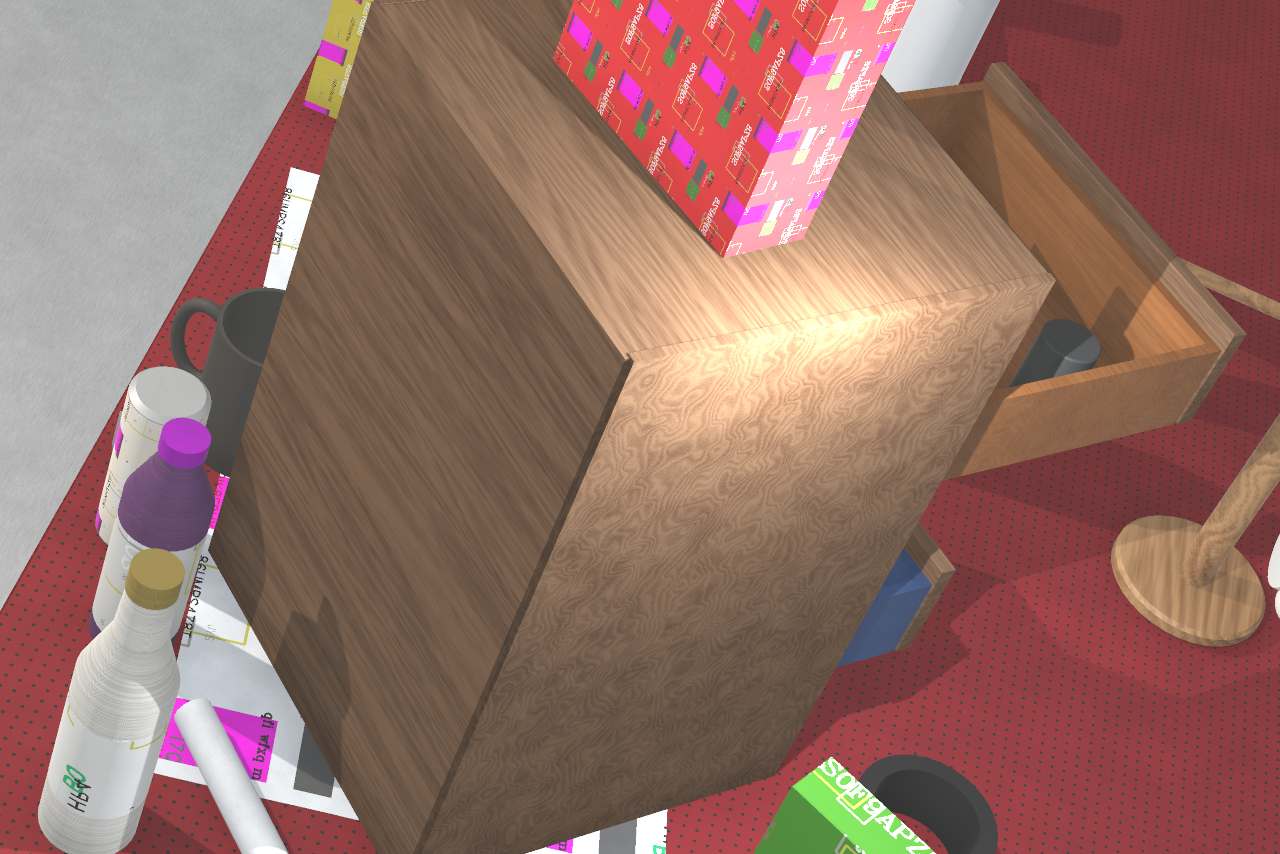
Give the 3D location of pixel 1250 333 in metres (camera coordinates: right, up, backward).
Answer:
(0.544, 0.083, -2.307)

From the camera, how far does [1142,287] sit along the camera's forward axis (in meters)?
1.697

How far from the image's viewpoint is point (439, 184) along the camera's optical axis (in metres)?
1.413

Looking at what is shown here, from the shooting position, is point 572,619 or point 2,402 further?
point 2,402

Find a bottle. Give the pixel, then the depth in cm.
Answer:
(116, 716), 145.6 cm

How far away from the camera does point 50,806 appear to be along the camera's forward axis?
1532 millimetres

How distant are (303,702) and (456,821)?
157 mm

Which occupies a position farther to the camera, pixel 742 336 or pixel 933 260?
pixel 933 260

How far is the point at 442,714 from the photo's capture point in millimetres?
1515

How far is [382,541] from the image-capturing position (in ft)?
5.049

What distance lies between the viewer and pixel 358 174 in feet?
4.874

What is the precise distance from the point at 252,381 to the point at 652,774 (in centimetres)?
37.7

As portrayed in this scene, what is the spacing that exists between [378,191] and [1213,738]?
2.687 feet

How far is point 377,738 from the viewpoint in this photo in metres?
1.589

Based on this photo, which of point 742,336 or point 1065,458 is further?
point 1065,458

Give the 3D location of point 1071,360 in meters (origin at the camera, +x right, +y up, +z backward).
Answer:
(0.269, 0.042, -1.617)

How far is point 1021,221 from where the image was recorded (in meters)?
1.780

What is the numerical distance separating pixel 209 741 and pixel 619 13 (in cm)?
53.2
